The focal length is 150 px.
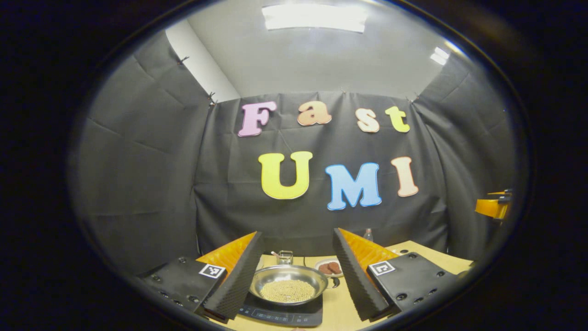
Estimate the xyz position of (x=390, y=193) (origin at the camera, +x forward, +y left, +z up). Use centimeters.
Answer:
(82.2, -65.3, -19.4)

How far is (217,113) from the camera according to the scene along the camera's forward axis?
1.162 metres

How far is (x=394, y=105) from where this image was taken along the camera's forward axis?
106.5cm

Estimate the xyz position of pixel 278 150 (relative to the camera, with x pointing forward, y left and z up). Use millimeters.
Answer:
(990, 106, 134)

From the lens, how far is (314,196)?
0.871 metres

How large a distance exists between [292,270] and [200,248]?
852 mm

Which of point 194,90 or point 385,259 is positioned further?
point 194,90

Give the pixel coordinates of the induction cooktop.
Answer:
(280, 314)

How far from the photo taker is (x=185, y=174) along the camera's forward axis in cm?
83.0

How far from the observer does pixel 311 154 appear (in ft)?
3.157

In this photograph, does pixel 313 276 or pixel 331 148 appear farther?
pixel 331 148

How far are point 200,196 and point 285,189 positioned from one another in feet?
2.100

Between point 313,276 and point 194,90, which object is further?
point 194,90

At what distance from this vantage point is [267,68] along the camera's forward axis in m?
1.859

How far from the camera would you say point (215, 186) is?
916 mm

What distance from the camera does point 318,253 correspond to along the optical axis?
2.597 feet

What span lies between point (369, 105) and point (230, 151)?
1252 mm

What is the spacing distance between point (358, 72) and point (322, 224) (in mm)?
2459
